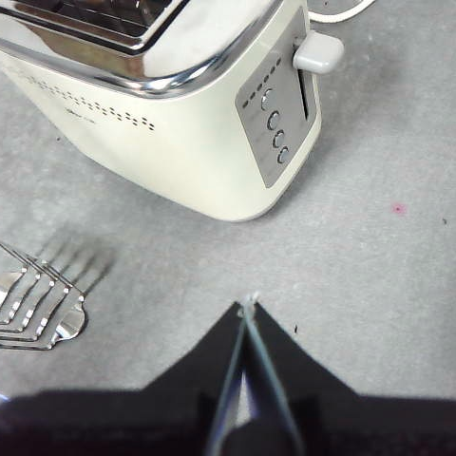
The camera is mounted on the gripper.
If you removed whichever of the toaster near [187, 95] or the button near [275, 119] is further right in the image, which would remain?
the toaster
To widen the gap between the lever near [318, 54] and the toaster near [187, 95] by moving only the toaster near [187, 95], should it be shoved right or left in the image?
left
